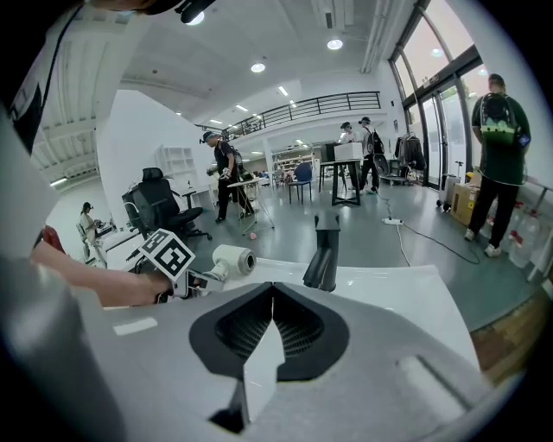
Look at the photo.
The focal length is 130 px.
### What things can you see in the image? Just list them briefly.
Gripper jaws, square black-and-white marker, white table, office chair, blue chair, people, backpacks, windows, balcony railing, cables

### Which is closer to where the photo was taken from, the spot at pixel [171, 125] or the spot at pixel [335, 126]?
The spot at pixel [171, 125] sits closer.

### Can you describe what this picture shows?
A wide fisheye view from a gripper shows a white table in a bright, high-ceilinged room with office chairs, tall windows and several people standing or working in the background.

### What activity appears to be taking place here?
Someone seems to be using a hand-held gripper at a white table, though the exact task isn't clear.

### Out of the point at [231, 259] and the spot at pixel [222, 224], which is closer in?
The point at [231, 259], I think.

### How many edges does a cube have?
A cube has 12 edges.

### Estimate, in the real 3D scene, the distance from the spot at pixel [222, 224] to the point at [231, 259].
roughly 2.00 metres

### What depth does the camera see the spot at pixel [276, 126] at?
About 4.71 metres from the camera.

